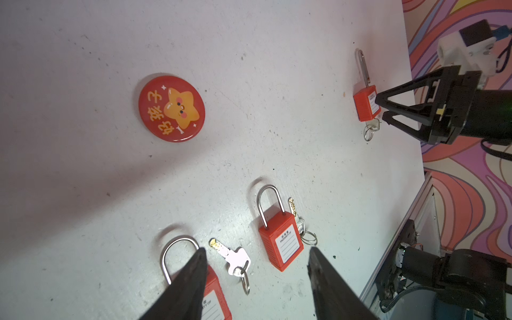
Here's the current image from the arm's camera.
If you sort the red badge at [171, 106] and the padlock at [283, 244] by negative x ascending, which is at index 0, the red badge at [171, 106] or the padlock at [283, 244]?
A) the red badge
B) the padlock
B) the padlock
Which direction, left or right in the image, do you nudge the padlock at [283, 244] to move it nearer the red badge at [171, 106]?
A) right
B) left
B) left
If pixel rows were numbered from the bottom of the photo upward, which of the padlock at [283, 244] or the red badge at [171, 106] would sit on a lower-numbered row?
A) the padlock
B) the red badge
A) the padlock
